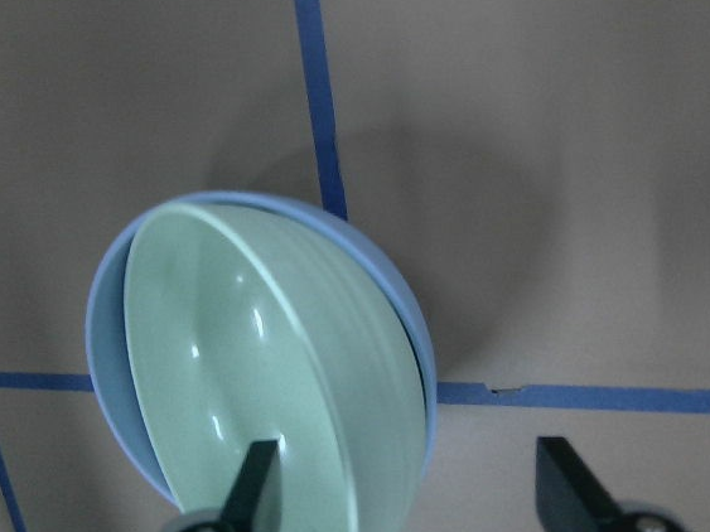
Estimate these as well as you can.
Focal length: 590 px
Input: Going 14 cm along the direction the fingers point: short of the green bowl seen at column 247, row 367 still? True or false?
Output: False.
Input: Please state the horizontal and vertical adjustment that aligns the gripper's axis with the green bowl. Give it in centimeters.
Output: 6.1 left, 0.2 up
